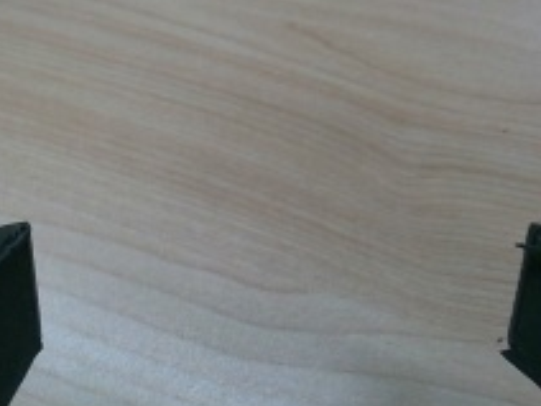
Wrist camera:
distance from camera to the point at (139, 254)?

144 mm or so.

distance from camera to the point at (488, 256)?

148 mm or so.

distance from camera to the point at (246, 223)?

151 mm or so.

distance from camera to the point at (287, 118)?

171 mm or so.

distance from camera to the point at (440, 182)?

160 mm or so.

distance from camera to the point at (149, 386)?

126 mm or so.

